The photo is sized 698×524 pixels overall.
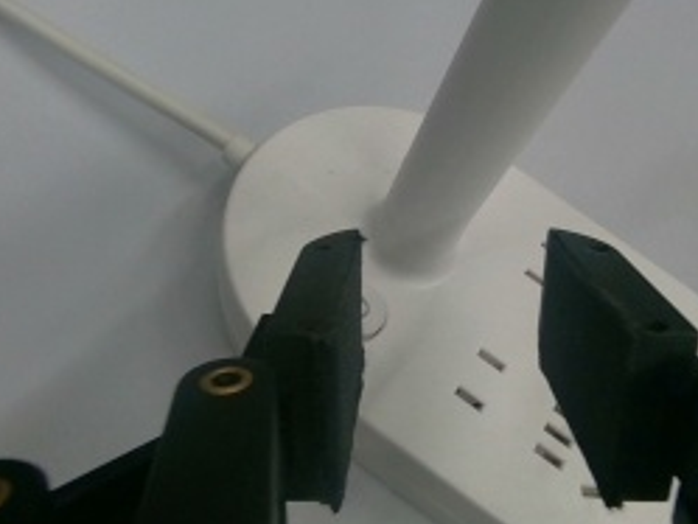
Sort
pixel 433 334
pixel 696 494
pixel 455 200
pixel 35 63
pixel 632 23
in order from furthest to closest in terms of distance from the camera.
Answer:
pixel 632 23
pixel 35 63
pixel 433 334
pixel 455 200
pixel 696 494

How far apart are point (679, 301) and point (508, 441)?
0.254 ft

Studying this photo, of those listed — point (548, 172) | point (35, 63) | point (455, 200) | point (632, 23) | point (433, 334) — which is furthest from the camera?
point (632, 23)

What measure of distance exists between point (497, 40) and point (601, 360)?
2.21 inches

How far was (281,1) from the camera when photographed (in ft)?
0.82

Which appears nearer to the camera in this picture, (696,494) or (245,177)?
(696,494)

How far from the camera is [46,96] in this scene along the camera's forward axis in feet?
0.67

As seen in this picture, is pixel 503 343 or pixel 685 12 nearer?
pixel 503 343

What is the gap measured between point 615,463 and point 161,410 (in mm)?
124

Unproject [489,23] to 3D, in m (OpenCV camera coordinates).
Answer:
(0.024, -0.041, 0.101)

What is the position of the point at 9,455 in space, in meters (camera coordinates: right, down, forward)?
(-0.082, 0.047, 0.155)

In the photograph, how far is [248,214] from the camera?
0.542 ft

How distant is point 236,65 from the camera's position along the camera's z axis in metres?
0.23

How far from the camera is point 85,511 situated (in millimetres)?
66

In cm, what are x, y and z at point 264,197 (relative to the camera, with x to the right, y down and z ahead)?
(-2.3, -1.8, 16.9)

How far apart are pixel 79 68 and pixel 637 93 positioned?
236 mm

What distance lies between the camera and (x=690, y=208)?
0.25m

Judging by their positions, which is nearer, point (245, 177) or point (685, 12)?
point (245, 177)

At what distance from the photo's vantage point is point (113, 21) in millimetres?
227

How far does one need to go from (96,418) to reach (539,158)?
0.596 feet

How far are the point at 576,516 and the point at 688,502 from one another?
0.273 ft

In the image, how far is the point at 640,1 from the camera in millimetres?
312

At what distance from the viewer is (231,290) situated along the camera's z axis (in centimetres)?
15.7
